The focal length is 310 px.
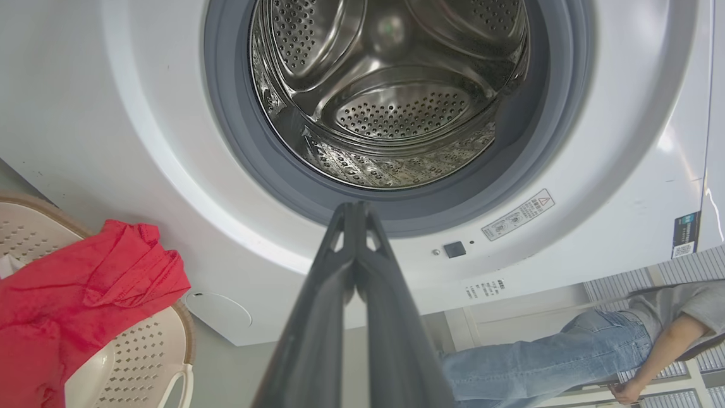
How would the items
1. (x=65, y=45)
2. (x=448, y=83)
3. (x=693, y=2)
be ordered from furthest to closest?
1. (x=448, y=83)
2. (x=65, y=45)
3. (x=693, y=2)

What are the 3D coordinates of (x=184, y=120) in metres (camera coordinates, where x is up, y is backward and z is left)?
(0.088, -0.319, 0.187)

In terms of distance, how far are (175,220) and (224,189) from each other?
0.08 meters

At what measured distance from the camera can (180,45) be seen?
27.2 cm

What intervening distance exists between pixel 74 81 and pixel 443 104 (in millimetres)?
606

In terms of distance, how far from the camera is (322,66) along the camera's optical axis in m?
0.63

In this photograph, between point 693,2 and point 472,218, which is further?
point 472,218

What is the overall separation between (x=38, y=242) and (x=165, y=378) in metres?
0.21

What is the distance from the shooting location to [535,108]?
11.59 inches

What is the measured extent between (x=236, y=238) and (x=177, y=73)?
200 millimetres

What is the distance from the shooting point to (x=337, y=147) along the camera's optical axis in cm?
70.7

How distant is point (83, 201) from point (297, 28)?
46.6 centimetres

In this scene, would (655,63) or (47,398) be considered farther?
(47,398)

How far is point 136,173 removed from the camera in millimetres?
343

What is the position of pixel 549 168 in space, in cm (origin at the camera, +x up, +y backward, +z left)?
(3.6, -31.3, -18.8)

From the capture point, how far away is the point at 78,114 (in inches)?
11.93

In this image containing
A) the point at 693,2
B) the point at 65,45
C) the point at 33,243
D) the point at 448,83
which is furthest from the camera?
the point at 448,83

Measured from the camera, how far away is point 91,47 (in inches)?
10.19

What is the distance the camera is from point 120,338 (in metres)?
0.42

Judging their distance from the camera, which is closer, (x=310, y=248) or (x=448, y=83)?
(x=310, y=248)

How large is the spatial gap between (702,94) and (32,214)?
62.1cm

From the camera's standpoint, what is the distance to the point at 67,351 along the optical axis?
324mm

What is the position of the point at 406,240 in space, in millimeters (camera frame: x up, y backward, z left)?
(-45, -394, -54)
